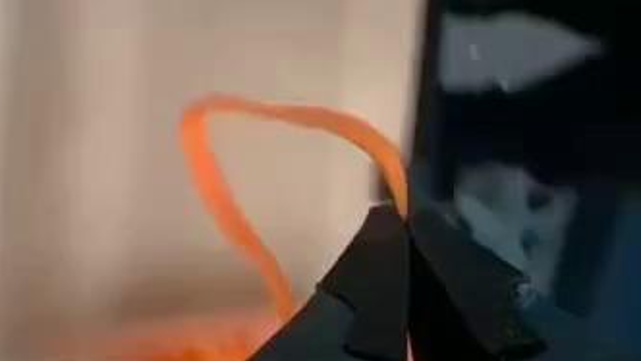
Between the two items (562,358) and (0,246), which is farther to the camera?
(0,246)

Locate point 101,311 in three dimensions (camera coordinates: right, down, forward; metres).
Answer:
(-0.079, 0.047, 0.234)

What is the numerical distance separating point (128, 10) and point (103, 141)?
0.05 m

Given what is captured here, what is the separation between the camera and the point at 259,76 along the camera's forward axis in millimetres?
257

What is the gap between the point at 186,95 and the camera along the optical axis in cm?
24.0

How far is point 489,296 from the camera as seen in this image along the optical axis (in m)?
0.07

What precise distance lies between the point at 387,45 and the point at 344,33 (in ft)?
0.09

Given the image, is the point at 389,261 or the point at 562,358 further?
the point at 389,261

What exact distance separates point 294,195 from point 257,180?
0.02 metres

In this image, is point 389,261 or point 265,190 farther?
point 265,190

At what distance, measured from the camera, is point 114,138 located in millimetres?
226

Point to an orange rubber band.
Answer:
(226, 195)

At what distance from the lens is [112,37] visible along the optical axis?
0.722 ft

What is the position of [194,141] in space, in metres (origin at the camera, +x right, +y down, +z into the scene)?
(-0.049, -0.015, 0.245)

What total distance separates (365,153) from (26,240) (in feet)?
0.49

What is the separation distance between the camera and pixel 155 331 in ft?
0.73

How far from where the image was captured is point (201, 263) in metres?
0.26

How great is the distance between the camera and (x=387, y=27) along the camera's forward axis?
29.3 centimetres
